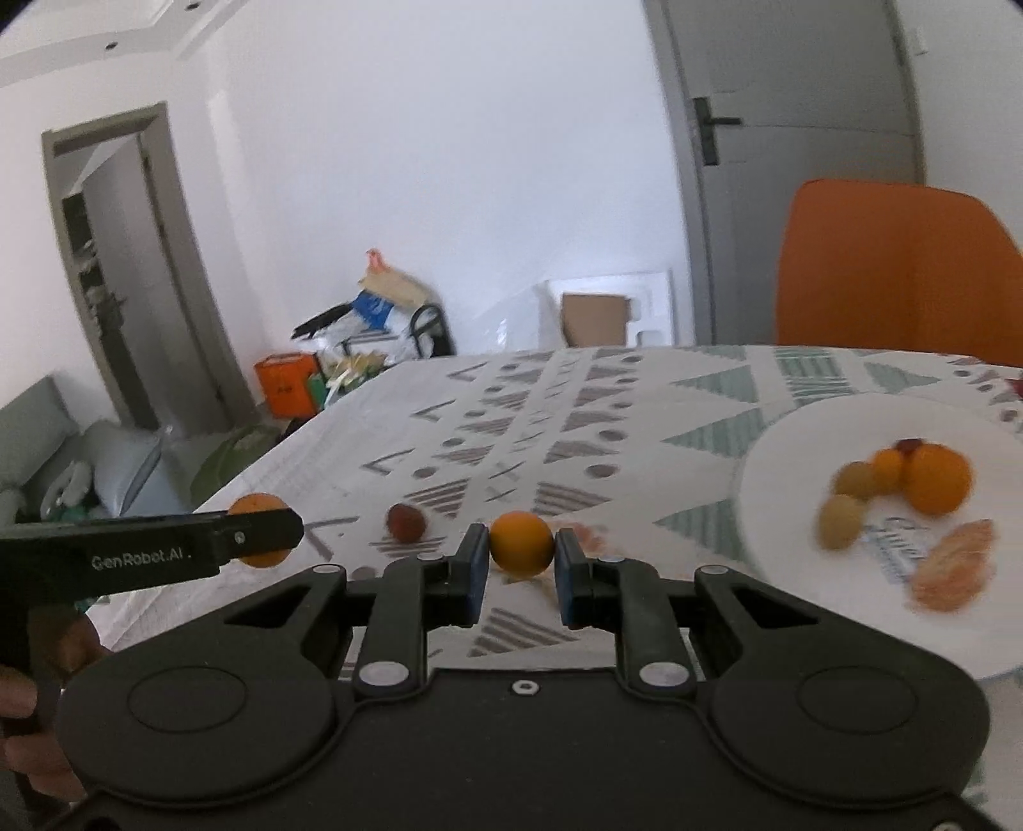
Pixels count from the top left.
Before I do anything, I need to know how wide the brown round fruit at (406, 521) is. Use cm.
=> approx. 2.6 cm
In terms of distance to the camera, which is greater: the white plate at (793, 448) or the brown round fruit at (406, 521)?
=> the brown round fruit
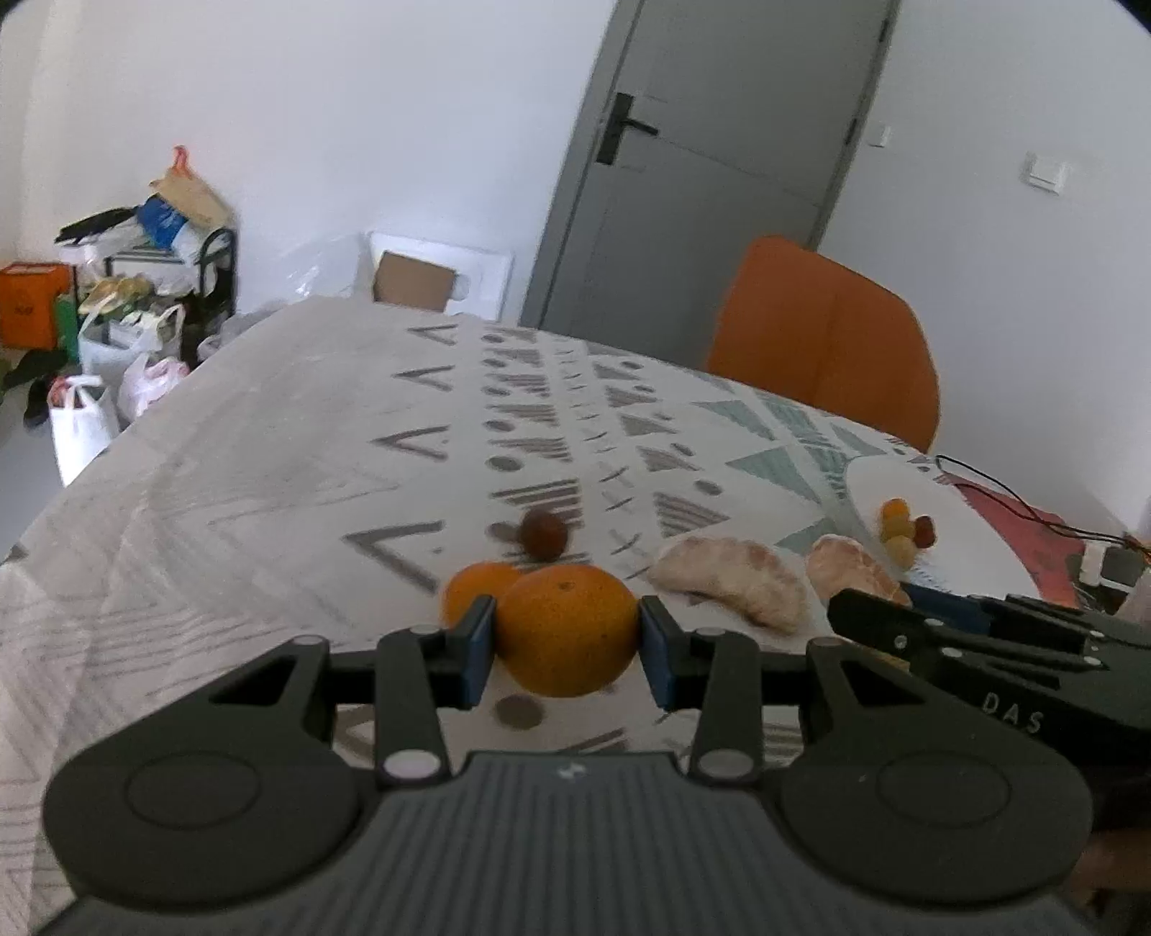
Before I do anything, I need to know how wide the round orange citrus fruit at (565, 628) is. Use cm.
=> approx. 3.5 cm
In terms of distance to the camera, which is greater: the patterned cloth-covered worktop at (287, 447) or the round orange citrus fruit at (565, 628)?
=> the patterned cloth-covered worktop
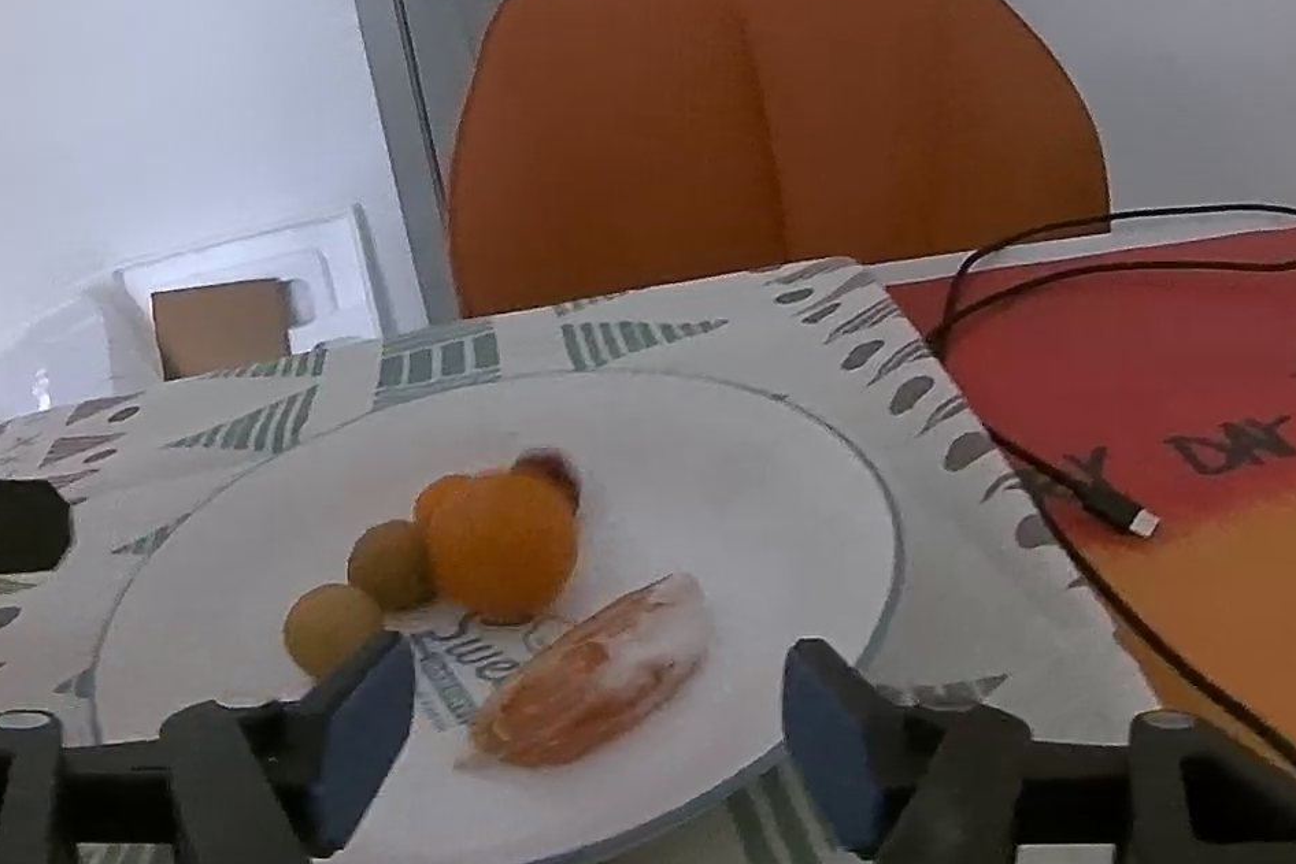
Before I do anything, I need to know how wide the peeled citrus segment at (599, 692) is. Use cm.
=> approx. 2.8 cm
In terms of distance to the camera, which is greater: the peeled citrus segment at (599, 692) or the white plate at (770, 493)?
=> the white plate
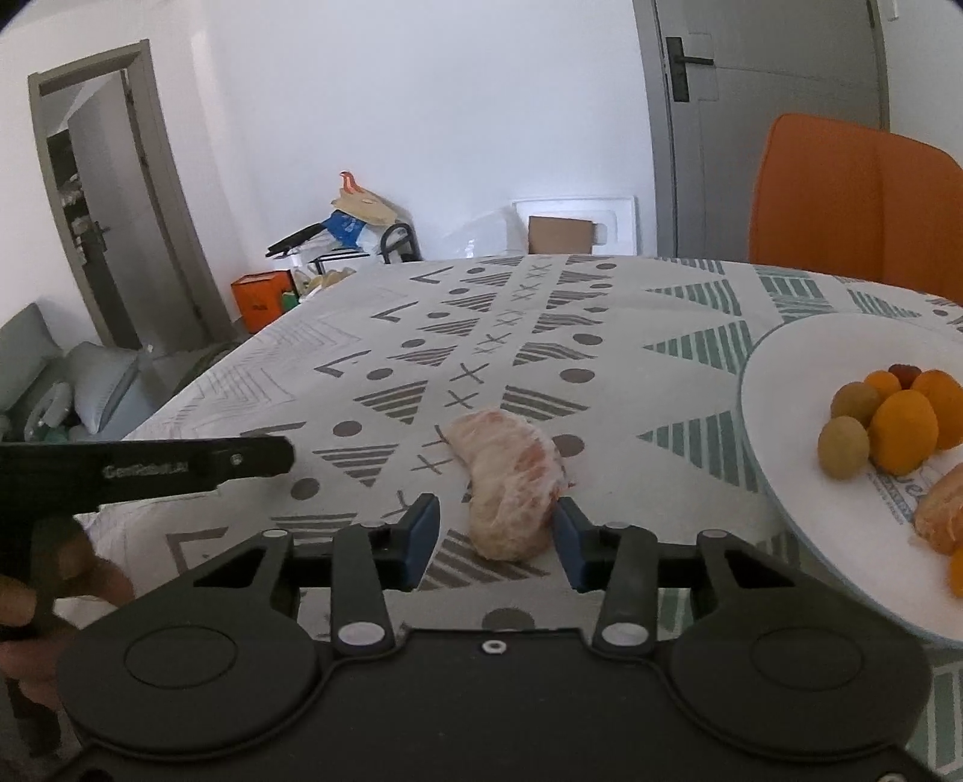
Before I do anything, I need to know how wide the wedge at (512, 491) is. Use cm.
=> approx. 4.0 cm
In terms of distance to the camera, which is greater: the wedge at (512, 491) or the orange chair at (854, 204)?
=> the orange chair
